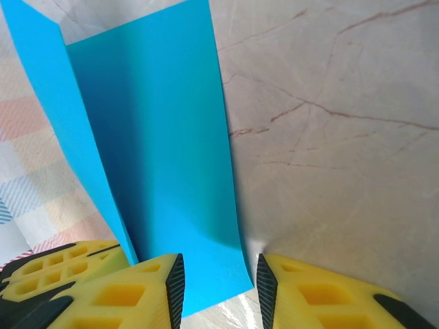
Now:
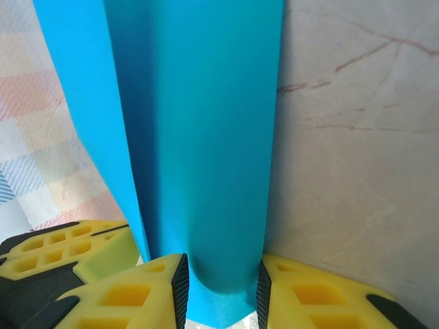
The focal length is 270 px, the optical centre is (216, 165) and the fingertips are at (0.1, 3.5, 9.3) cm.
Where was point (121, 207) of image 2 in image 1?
[108, 223]
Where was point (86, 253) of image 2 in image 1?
[82, 273]
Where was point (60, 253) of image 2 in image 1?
[58, 274]
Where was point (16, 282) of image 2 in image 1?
[19, 304]
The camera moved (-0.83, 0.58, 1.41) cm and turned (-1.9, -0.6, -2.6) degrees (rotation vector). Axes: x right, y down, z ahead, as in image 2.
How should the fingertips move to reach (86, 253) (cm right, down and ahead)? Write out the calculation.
In image 1: (82, 273)
Lens distortion: small
With the camera's turn undone = (82, 273) rotated by (1.9, 0.6, 2.6) degrees = (83, 256)
Disparity in x = 83 - 86 = -3 px, too small to triangulate
Depth: about 13.2 cm
Right of the camera = (x - centre x) * depth / focal length = (86 - 216) * 13.2 / 270 = -6.4 cm
Down from the camera = (y - centre y) * depth / focal length = (253 - 165) * 13.2 / 270 = 4.3 cm
From the fingertips = (right, down, depth) - fingertips = (-6.4, 4.3, 13.2) - (0.1, 3.5, 9.3) = (-6.5, 0.8, 3.9) cm
If I closed now, would that point be between the fingertips? no
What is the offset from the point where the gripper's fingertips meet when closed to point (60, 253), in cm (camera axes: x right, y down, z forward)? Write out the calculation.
In image 1: (58, 274)
Lens distortion: small
With the camera's turn undone = (58, 274) rotated by (1.9, 0.6, 2.6) degrees = (59, 256)
Disparity in y = 256 - 253 = 3 px, too small to triangulate
Depth: about 13.6 cm
Right of the camera: about -8.0 cm
Down from the camera: about 4.5 cm
From the fingertips = (right, down, depth) - fingertips = (-8.0, 4.5, 13.6) - (0.1, 3.5, 9.3) = (-8.1, 1.0, 4.3) cm
If I closed now, would that point be between the fingertips? no
